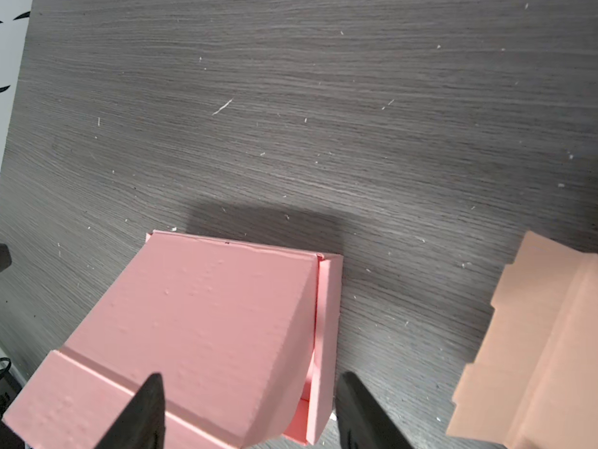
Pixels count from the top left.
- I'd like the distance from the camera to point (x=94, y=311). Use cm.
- approximately 20.3 cm
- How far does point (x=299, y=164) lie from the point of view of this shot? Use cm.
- approximately 24.6 cm
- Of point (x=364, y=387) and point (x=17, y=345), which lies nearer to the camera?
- point (x=364, y=387)
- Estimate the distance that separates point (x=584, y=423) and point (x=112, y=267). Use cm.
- approximately 37.5 cm
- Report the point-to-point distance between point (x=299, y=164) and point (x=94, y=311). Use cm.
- approximately 17.4 cm
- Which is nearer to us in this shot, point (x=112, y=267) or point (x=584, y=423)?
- point (x=584, y=423)
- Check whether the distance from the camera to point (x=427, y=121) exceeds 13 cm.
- yep
